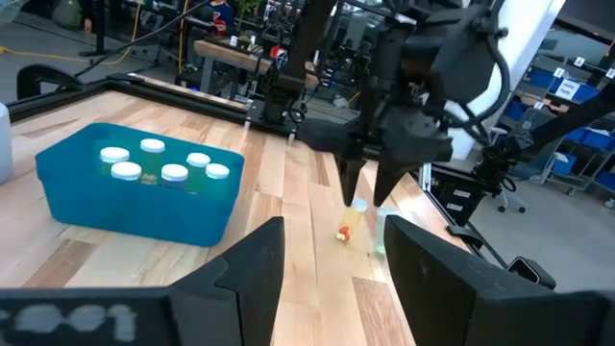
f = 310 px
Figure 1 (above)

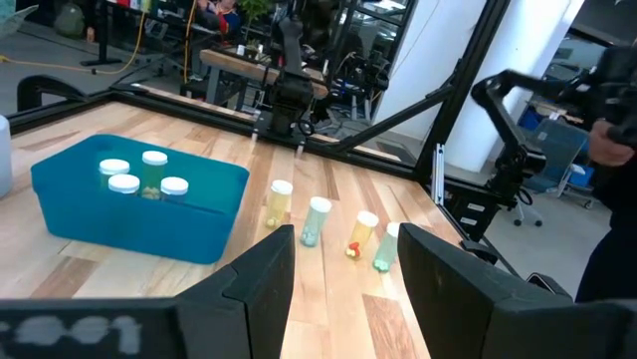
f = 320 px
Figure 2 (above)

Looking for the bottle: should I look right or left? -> Left.
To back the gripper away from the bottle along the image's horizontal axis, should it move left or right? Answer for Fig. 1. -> Right.
